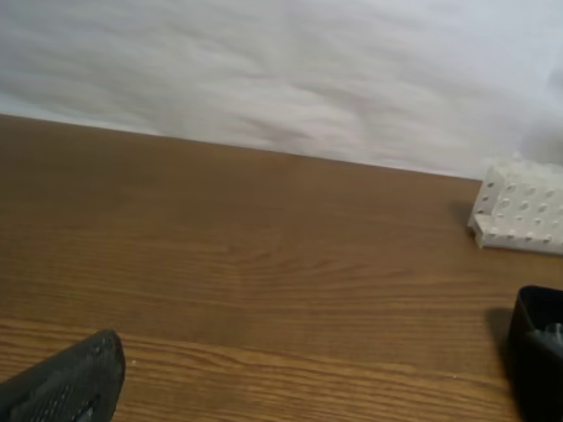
- From the camera's point of view, which is nearer: the tray located at (547, 381) or the rack located at (559, 211)?
- The tray
- How far is the surface at (333, 63) from me, looking through this camera?
- 22 inches
- How far away does the surface at (418, 212) sit from the point where this was shot?
- 20 inches
- Can you tell if the surface at (432, 166) is closer to the camera than the surface at (234, 234)? (yes/no)
- No
- Camera-to-surface at (6, 140) range?
- 23 inches
